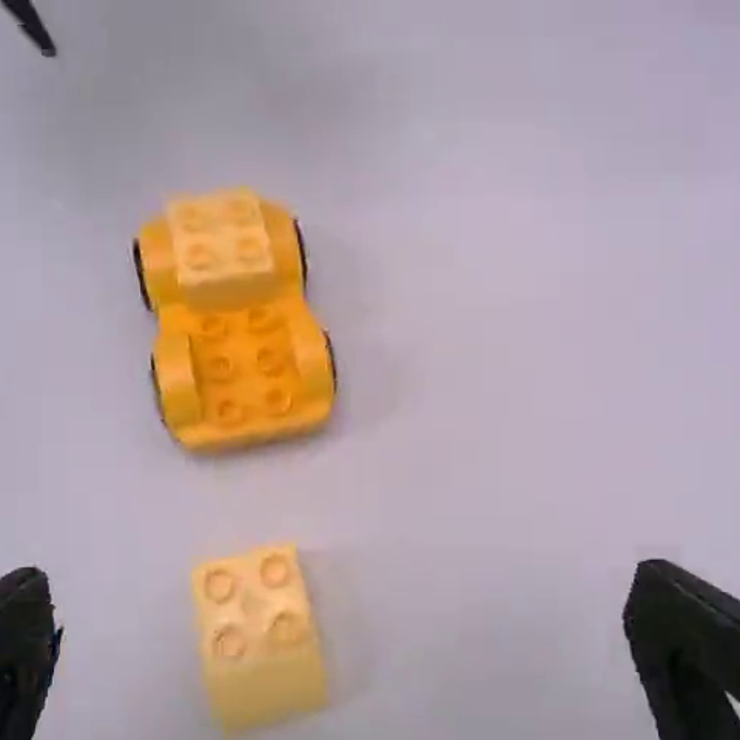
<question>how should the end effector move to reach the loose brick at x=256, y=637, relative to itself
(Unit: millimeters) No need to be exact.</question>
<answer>24 millimetres to the left, 66 millimetres down and 49 millimetres forward</answer>
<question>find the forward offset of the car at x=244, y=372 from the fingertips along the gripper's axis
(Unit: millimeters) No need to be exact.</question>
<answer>109 millimetres</answer>
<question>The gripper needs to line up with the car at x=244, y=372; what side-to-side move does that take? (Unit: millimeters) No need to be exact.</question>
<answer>32 millimetres to the left</answer>
